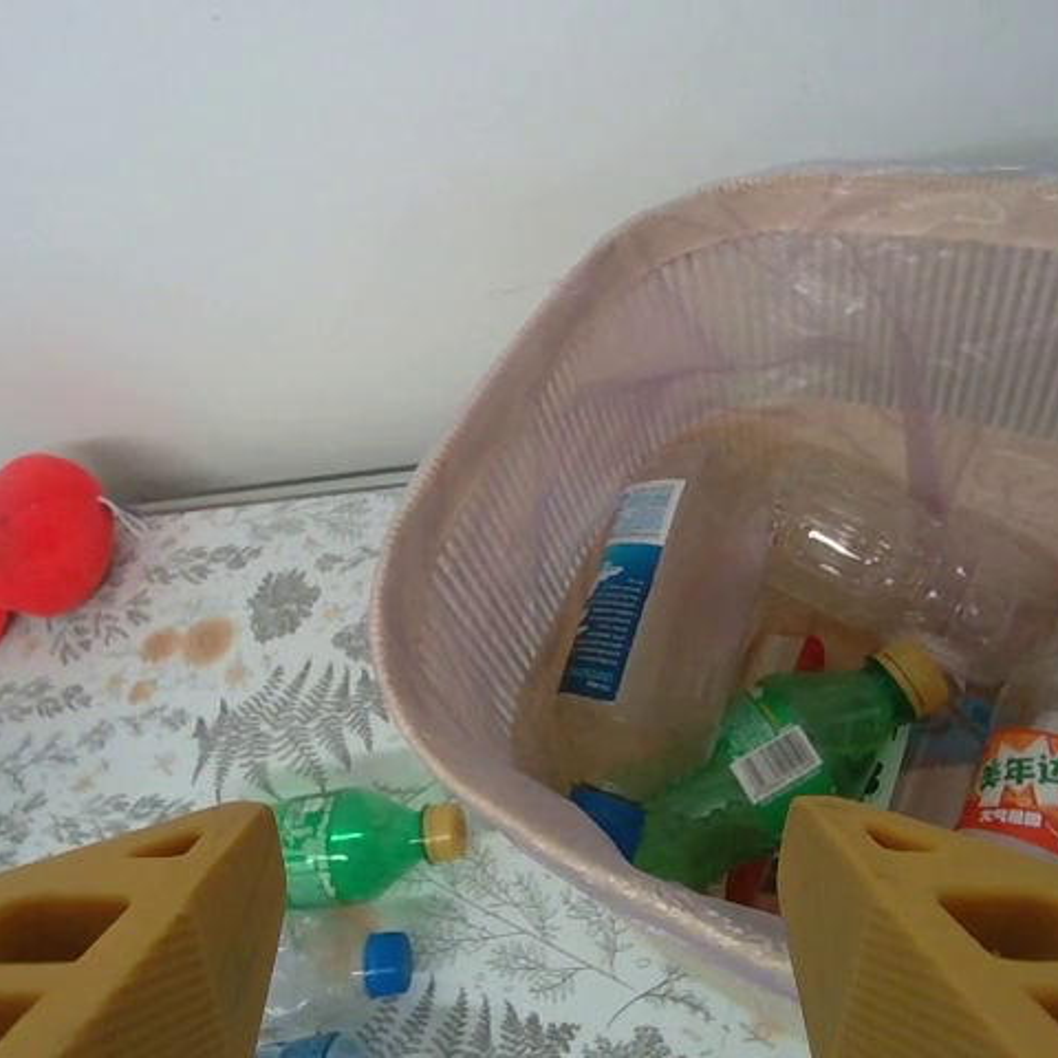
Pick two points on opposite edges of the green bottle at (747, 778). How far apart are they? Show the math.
Physical span ≈ 14.1 cm
Opposite edges: (640, 849), (932, 659)
Span in the image = √((932 − 640)² + (849 − 659)²) = 348 px
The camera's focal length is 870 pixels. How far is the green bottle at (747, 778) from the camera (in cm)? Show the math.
Depth = focal length × physical span / span in the image = 870 × 14.1 / 348 = 35.2 cm
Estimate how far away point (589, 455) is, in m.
0.331
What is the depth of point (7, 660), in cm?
67.6
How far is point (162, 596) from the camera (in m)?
0.675
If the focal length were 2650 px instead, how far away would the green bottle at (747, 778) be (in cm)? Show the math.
Depth = focal length × physical span / span in the image = 2650 × 14.1 / 348 = 107.4 cm
